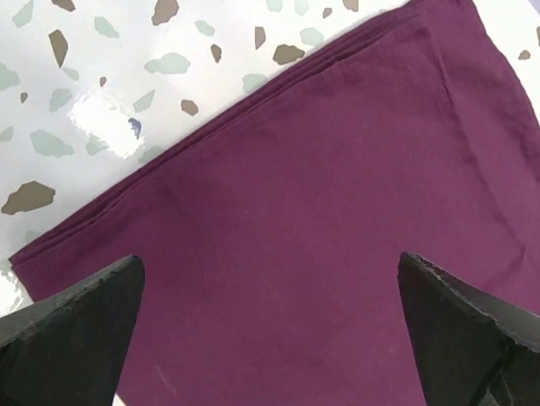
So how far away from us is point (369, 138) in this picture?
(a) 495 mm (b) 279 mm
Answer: b
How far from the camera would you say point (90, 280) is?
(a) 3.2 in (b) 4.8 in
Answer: b
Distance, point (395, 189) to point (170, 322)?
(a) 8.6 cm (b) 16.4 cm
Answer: b
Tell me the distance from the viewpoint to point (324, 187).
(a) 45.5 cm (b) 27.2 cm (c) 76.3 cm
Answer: b
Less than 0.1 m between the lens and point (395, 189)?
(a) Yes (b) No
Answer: b
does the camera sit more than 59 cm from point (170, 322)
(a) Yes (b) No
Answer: b
